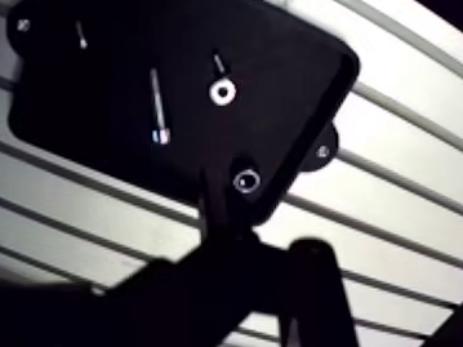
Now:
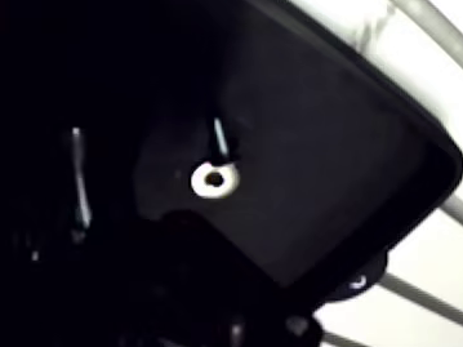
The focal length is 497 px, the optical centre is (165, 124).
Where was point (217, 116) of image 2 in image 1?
[216, 53]
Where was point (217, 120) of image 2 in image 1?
[216, 55]
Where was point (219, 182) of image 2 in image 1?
[225, 93]
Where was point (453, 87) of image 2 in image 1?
[345, 19]
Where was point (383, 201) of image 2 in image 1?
[323, 94]
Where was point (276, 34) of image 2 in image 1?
[238, 6]
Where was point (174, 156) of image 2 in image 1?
[198, 82]
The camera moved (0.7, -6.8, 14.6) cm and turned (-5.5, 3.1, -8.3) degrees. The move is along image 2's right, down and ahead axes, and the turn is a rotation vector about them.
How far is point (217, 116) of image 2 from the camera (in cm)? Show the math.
Same point in image 1: (216, 53)
Lens distortion: small
Corrected for the turn = (216, 53) rotated by (5.5, -3.1, 8.3) degrees = (203, 10)
Shift in y = 10 - 116 = -106 px
Pixels from centre = 10 - 124 = -114 px
Depth = (focal length · move down - pixels from centre · move ahead) / shift = (497 · (-6.8) - (-114) · 14.6) / (-106) = (-3379.6 - (-1664.4)) / (-106) = -1715.2 / (-106) = 16.2 cm
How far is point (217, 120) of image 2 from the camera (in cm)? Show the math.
Same point in image 1: (216, 55)
Lens distortion: small
Corrected for the turn = (216, 55) rotated by (5.5, -3.1, 8.3) degrees = (203, 12)
Shift in y = 12 - 120 = -108 px
Pixels from centre = 12 - 124 = -112 px
Depth = (focal length · move down - pixels from centre · move ahead) / shift = (497 · (-6.8) - (-112) · 14.6) / (-108) = (-3379.6 - (-1635.2)) / (-108) = -1744.4 / (-108) = 16.2 cm
